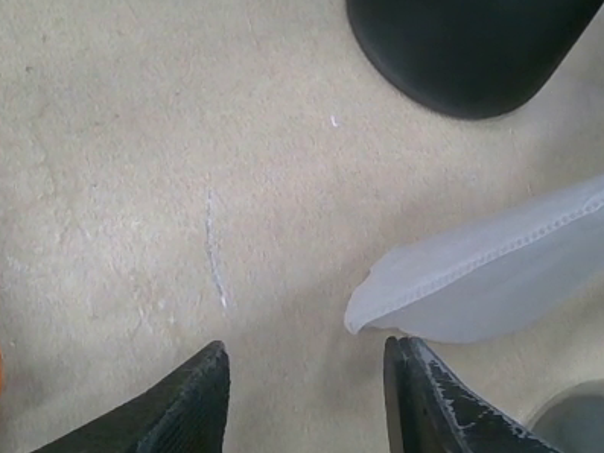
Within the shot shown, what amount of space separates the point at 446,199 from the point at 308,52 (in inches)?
2.82

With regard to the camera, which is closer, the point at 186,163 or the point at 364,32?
the point at 186,163

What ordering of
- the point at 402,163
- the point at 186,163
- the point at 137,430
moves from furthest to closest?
1. the point at 402,163
2. the point at 186,163
3. the point at 137,430

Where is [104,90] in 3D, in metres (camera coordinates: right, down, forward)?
(-0.058, -0.040, 0.200)

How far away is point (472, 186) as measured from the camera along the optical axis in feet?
0.773

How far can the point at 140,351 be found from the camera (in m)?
0.174

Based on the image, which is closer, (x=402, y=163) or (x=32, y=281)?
(x=32, y=281)

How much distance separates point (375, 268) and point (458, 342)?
0.036 m

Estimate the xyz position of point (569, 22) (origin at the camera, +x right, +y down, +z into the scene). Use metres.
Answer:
(0.089, -0.068, 0.212)

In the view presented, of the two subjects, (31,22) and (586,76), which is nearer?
(31,22)

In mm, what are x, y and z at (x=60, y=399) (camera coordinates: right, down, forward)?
(-59, 42, 163)

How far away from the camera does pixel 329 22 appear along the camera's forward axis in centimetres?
24.3

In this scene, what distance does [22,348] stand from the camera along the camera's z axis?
164 mm

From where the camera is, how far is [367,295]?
18.9 cm

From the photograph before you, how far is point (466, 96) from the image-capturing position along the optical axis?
23.5cm

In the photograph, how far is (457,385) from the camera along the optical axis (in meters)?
0.109

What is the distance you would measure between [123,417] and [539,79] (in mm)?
201

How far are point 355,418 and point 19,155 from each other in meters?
0.118

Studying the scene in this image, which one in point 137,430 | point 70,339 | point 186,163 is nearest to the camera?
point 137,430

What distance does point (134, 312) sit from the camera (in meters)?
0.177

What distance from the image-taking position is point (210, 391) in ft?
0.388

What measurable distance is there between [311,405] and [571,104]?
177 mm
